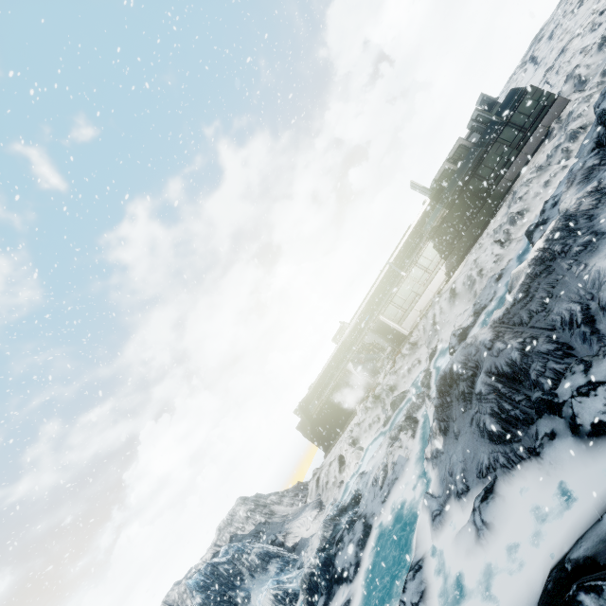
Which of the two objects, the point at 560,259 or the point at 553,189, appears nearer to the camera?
the point at 560,259

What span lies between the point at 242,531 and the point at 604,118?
107ft

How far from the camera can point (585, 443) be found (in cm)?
562

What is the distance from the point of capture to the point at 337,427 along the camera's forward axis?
92.4 feet

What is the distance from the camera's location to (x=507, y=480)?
22.6 ft

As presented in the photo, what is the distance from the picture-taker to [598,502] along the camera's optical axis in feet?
16.1

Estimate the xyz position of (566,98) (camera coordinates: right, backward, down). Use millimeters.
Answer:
(16998, -19531, -13214)

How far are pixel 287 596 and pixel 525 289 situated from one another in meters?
18.1

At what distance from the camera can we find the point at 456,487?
826 cm

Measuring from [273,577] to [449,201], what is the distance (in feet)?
91.1

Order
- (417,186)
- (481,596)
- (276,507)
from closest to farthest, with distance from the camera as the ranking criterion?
(481,596) < (276,507) < (417,186)

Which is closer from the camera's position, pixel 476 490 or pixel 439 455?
pixel 476 490

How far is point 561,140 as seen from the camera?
16844 mm

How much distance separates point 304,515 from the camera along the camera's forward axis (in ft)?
72.5

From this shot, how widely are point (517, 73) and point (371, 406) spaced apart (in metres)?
48.0

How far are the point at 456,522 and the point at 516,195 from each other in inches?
723

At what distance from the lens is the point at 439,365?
1698 centimetres

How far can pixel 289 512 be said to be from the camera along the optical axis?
2462cm

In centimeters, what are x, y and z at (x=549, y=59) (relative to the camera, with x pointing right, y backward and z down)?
(2417, -2969, -2389)

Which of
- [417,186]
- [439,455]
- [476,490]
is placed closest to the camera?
[476,490]

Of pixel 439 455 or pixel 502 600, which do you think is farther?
pixel 439 455

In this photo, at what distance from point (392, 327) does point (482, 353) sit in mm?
16435

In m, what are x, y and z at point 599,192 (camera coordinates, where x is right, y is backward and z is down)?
(8.27, -8.45, -3.07)
